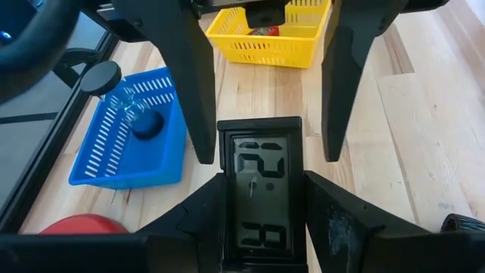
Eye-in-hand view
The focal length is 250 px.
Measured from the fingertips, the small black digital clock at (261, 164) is 1.3 cm away.
